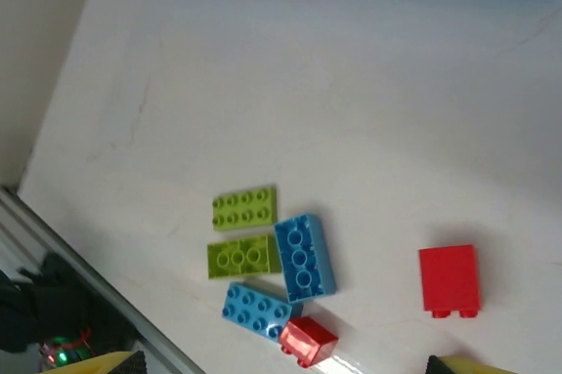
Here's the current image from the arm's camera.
1. If the blue brick @ (306,258) were pushed directly away from the red brick @ (448,279), would it move to the left or right in the image?
left
2. Which direction, right or left, is a sideways-moving arm going if it passes over the green brick @ (244,207) before the red brick @ (448,279)?
right
3. For which would a laser rangefinder at the camera measure a shorter light flight time: the green brick @ (244,207) or the red brick @ (448,279)?
the red brick
